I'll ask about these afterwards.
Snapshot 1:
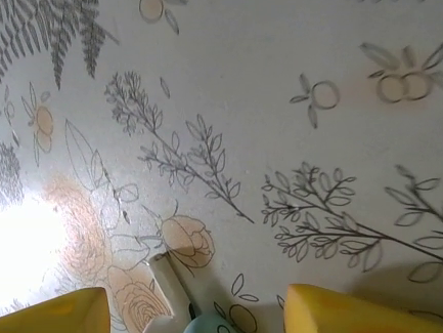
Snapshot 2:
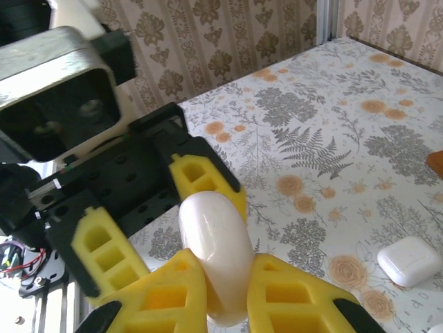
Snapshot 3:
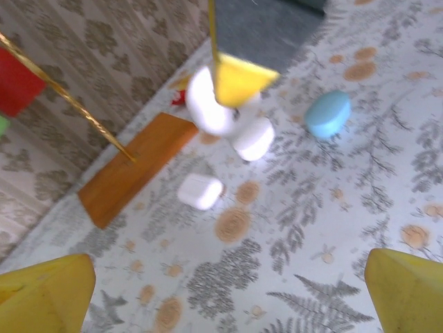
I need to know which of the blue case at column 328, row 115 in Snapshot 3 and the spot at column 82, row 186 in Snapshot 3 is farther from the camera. spot at column 82, row 186 in Snapshot 3
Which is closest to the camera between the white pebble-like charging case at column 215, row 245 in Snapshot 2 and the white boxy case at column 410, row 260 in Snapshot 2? white pebble-like charging case
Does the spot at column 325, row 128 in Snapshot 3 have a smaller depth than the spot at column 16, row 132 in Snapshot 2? No.
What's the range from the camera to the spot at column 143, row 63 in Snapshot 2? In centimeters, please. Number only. 64.9
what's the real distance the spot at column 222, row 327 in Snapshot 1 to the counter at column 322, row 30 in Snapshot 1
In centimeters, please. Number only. 7.8
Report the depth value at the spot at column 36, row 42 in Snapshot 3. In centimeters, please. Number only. 47.5
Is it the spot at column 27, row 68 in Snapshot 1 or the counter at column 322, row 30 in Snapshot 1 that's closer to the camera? counter at column 322, row 30 in Snapshot 1
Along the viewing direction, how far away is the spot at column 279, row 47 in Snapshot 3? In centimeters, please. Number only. 13.4
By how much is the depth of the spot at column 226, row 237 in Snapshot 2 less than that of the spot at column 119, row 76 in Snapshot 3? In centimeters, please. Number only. 50.4
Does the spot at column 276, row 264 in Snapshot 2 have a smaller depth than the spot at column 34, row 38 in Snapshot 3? Yes.
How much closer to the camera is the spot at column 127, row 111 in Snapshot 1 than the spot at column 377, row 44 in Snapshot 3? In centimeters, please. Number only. 25.7
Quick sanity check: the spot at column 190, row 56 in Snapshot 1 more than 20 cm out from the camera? No.
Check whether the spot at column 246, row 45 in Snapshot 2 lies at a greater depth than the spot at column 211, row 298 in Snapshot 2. Yes.
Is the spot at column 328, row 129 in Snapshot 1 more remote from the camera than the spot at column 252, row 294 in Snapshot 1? No.
